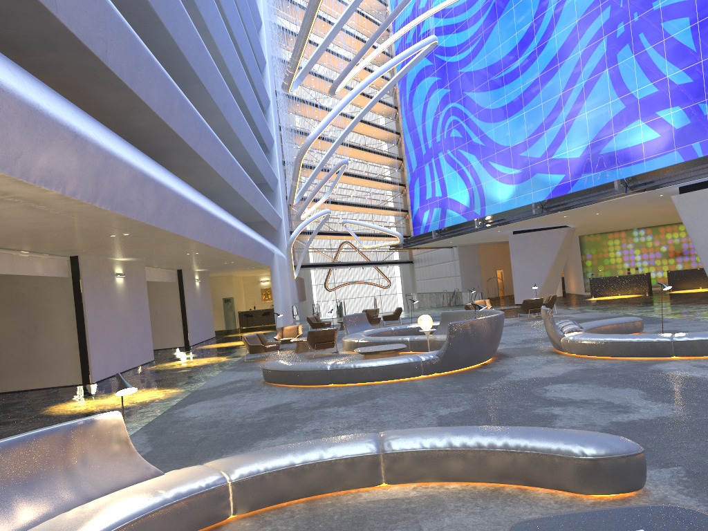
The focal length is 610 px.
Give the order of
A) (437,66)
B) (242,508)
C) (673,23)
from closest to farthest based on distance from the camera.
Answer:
1. (242,508)
2. (673,23)
3. (437,66)

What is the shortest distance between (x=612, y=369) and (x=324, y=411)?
5004mm

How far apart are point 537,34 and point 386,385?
22589mm

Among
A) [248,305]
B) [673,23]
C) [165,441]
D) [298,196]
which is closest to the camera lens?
[165,441]

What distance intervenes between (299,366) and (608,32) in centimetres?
1964

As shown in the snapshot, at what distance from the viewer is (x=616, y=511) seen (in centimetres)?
354

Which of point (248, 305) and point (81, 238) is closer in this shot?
point (81, 238)

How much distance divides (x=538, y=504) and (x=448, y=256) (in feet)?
149

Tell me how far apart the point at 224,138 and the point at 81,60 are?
53.2 ft

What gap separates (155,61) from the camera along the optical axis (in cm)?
1227

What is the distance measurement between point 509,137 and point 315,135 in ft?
37.2

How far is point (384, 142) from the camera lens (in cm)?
5862

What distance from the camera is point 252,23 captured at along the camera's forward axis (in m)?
33.8

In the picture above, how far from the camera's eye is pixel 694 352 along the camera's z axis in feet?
35.0

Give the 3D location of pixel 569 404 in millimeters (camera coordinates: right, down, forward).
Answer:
(2870, 1568, 8166)

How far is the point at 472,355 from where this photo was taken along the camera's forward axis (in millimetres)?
12047

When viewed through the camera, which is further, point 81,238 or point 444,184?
point 444,184

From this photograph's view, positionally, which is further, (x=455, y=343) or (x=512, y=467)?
(x=455, y=343)

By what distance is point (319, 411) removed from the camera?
30.9ft

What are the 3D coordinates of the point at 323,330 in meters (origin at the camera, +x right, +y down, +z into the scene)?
(-0.86, 1.25, 17.20)

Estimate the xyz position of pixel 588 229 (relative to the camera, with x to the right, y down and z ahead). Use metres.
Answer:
(13.89, -3.35, 36.36)

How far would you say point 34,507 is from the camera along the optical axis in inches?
173

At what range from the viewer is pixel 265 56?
1566 inches
